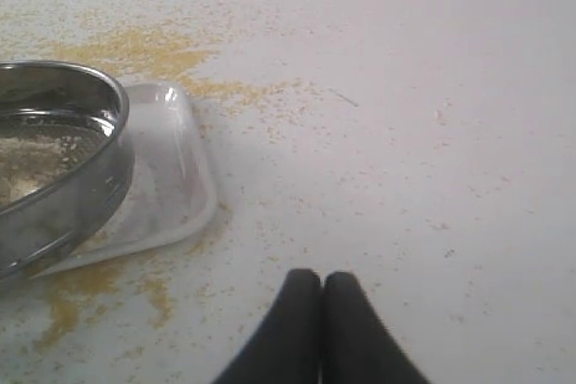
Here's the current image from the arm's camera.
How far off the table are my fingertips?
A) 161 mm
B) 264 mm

A) 161 mm

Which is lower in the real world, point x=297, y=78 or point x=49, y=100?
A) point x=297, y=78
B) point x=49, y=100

A) point x=297, y=78

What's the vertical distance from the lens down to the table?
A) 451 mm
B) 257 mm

B) 257 mm

